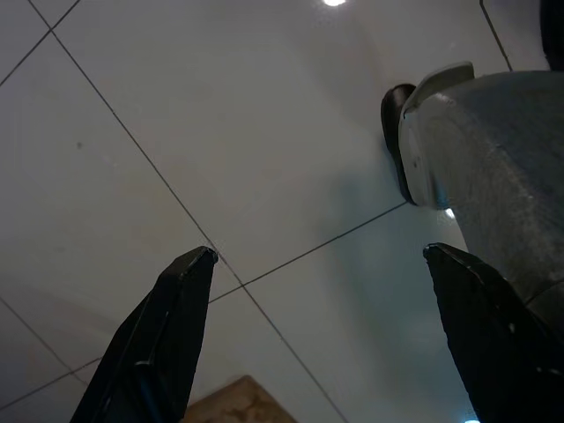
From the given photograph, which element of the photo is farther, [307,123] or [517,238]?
[307,123]

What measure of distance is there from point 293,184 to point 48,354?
75.9 centimetres

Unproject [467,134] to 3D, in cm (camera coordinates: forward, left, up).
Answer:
(14.2, -7.3, 3.1)

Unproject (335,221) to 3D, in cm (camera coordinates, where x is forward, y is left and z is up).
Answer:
(63.1, -8.8, -1.8)

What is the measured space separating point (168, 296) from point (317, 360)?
2.499ft

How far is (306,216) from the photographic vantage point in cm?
63.3

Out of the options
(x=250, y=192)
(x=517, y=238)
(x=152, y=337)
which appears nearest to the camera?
(x=152, y=337)

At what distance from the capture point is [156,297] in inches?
3.18

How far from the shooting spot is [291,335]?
2.441 ft

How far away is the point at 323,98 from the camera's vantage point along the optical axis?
564 mm

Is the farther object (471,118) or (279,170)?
(279,170)

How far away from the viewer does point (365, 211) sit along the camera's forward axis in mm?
616

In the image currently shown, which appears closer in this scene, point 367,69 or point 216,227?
point 367,69

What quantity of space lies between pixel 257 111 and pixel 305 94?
0.081 m

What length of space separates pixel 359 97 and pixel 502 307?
1.732ft

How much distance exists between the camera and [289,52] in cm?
54.9

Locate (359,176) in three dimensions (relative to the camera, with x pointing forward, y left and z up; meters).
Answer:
(0.599, -0.123, 0.058)

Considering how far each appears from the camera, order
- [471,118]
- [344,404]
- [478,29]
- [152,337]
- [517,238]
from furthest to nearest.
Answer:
[344,404], [478,29], [471,118], [517,238], [152,337]

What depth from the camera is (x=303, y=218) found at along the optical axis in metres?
0.636

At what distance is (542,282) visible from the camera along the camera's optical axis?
3.49 inches

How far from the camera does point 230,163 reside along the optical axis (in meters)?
0.619

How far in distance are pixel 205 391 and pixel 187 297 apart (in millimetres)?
874

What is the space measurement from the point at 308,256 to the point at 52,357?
0.706 meters
